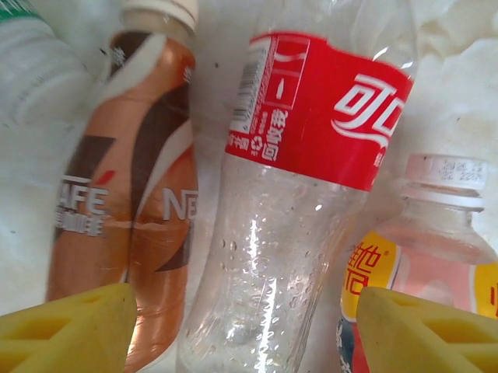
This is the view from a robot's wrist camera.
1. Which side of the brown coffee bottle at (133, 210) do I put my fingers on to slide it closer to the gripper, left or right, in the camera view?
left
2. If the aim is to nudge the pink bottle at (436, 249) so it ends up further from the brown coffee bottle at (133, 210), should the gripper contact the pink bottle at (436, 249) on its left or right side from the camera's perspective?
left
3. When listing objects in order starting from the image's left edge, does the pink bottle at (436, 249) come after or before the gripper?
after
